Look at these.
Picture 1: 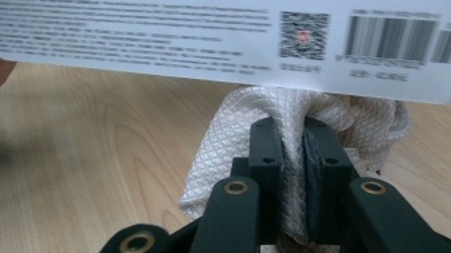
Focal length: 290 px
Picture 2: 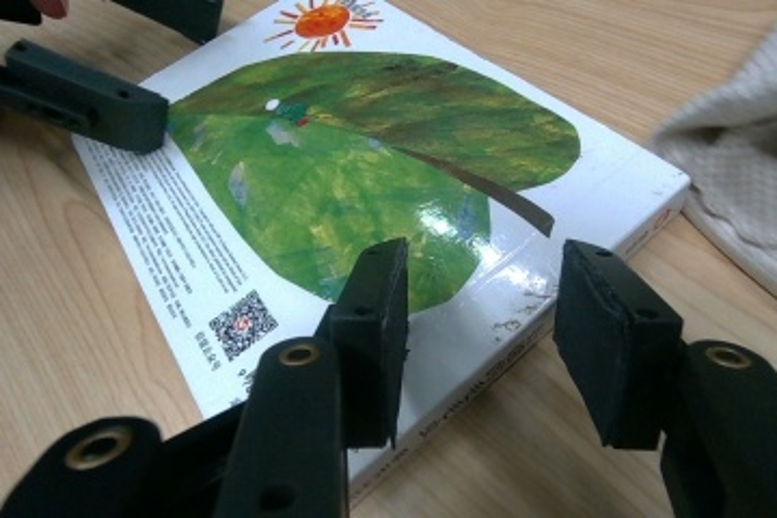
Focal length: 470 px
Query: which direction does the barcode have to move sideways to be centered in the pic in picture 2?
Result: Right.
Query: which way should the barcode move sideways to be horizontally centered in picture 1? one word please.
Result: Left.
